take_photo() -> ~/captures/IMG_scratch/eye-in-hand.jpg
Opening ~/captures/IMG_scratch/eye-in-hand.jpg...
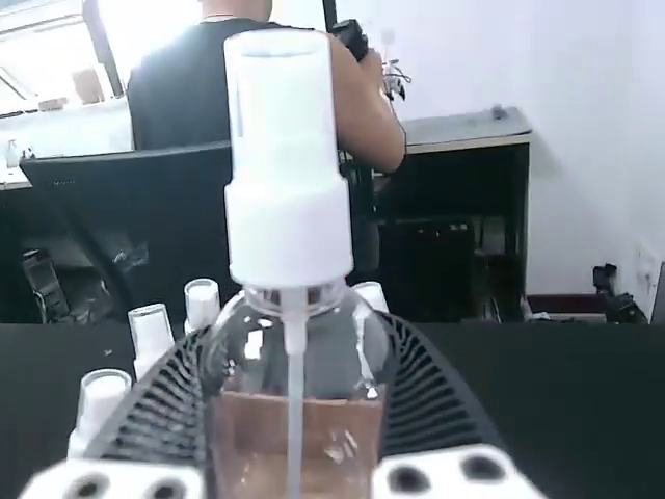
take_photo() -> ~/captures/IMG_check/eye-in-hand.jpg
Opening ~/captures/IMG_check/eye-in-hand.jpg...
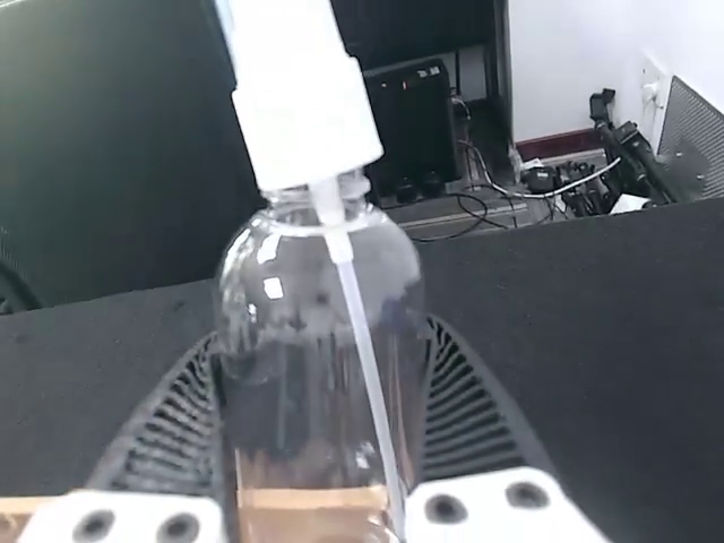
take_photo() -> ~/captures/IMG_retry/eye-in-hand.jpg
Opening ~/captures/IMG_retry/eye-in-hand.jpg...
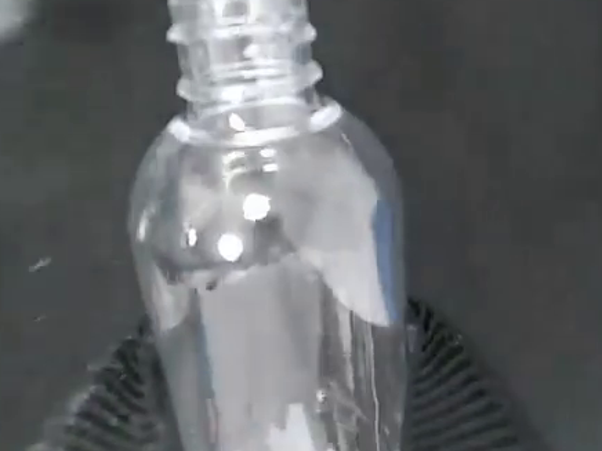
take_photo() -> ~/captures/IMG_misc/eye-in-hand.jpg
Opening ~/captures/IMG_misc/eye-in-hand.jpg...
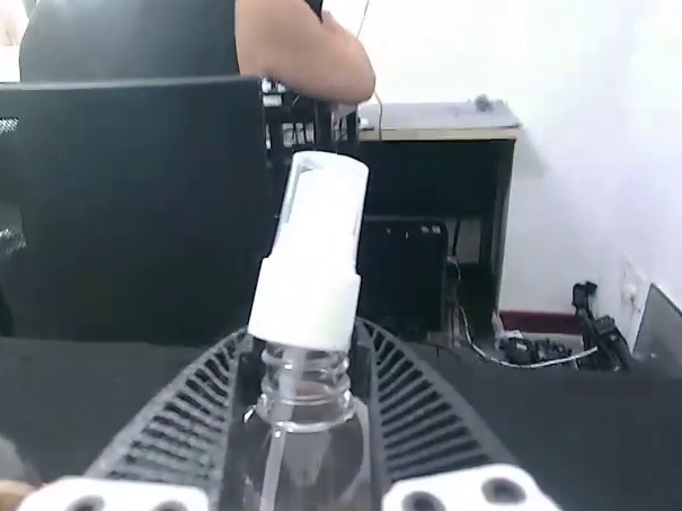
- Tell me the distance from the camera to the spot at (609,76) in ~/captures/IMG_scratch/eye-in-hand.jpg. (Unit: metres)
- The spot at (609,76) in ~/captures/IMG_scratch/eye-in-hand.jpg sits about 1.35 m away.
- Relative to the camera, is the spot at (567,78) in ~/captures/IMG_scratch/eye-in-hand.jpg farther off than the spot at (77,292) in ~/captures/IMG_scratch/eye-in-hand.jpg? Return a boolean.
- False
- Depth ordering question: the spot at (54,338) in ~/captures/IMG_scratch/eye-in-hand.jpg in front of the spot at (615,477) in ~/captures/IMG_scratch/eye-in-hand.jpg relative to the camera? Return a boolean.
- False
